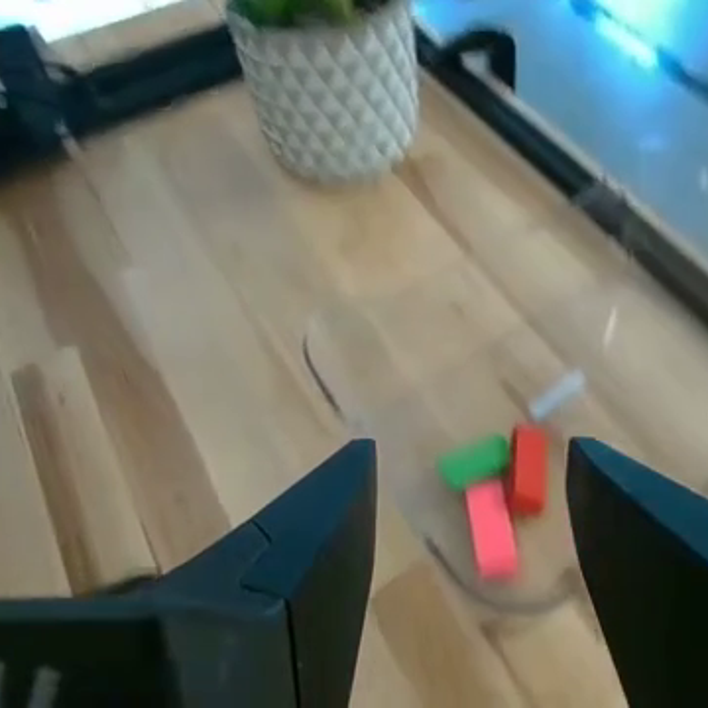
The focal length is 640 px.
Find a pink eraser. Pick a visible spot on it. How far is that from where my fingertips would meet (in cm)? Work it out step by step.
Where the fingertips would meet: at (480, 466), depth: about 10.9 cm
Pink eraser: at (482, 494), depth: about 35.8 cm
Forward = object depth - fingertip depth = 35.8 - 10.9 = 24.9 cm
Right of the fingertips: about 2.6 cm
Down from the fingertips: about 5.8 cm
Total distance = sqrt(forward^2 + right^2 + down^2) = sqrt(24.9^2 + 2.6^2 + 5.8^2) = 25.7 cm
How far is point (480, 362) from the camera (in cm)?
42.2
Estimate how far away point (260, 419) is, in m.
0.403
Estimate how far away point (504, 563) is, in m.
0.338
